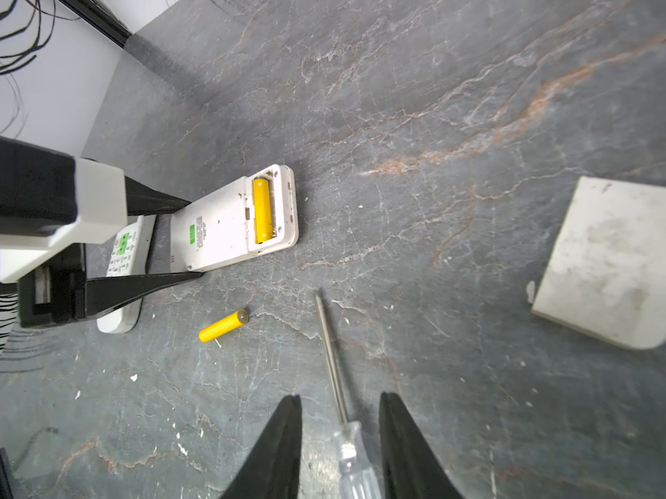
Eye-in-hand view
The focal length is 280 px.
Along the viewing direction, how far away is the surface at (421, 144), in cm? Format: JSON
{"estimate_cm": 16.3}
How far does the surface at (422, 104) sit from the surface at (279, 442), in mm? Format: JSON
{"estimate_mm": 176}
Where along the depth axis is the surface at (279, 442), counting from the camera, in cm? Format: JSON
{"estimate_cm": 7.0}
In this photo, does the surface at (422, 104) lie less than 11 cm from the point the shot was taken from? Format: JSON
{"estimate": false}
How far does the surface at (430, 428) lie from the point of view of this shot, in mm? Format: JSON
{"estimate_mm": 125}
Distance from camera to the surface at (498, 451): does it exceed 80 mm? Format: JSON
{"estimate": true}
